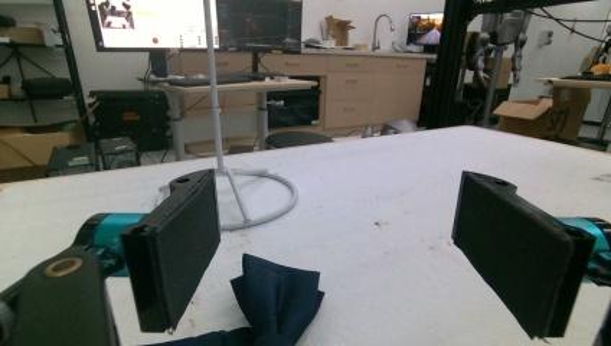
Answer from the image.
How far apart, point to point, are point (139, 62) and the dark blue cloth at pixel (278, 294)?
Somewhere around 3110 millimetres.
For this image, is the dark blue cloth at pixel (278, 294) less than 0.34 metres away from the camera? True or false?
True
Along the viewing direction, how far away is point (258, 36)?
About 1867 millimetres.
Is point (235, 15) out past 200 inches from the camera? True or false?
False
